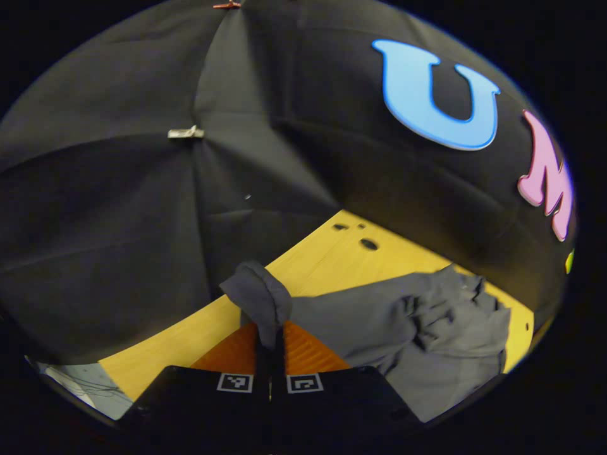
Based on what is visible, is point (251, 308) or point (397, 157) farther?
point (397, 157)

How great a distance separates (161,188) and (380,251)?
2.026 feet

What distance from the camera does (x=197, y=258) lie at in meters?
0.564

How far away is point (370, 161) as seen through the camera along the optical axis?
487 mm

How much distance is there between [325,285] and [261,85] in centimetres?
63.5

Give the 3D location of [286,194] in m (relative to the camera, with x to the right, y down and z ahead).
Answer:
(-0.053, -0.119, 0.627)

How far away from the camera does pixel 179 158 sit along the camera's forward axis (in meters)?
0.448

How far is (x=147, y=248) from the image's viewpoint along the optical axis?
0.445m

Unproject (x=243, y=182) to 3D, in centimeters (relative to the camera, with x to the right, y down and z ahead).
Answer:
(-17.9, -15.5, 58.0)

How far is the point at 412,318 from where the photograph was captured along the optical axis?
0.272 m

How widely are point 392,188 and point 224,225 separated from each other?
506mm

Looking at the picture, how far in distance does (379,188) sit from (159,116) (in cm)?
62.9

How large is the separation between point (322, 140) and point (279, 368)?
570 millimetres

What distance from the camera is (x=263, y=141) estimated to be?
1.792 ft

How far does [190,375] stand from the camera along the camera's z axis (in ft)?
0.178

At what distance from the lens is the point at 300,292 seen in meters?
0.349

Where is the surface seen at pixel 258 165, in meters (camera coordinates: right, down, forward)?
(-0.130, -0.210, 0.567)

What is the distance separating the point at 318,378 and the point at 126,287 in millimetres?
649

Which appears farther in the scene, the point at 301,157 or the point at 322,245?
the point at 301,157

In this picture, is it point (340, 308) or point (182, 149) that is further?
point (182, 149)

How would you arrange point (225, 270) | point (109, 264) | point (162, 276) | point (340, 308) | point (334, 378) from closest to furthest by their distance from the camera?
point (334, 378)
point (340, 308)
point (109, 264)
point (162, 276)
point (225, 270)

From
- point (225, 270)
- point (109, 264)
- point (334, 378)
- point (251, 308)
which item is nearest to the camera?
point (334, 378)

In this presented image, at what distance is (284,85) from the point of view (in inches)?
17.63
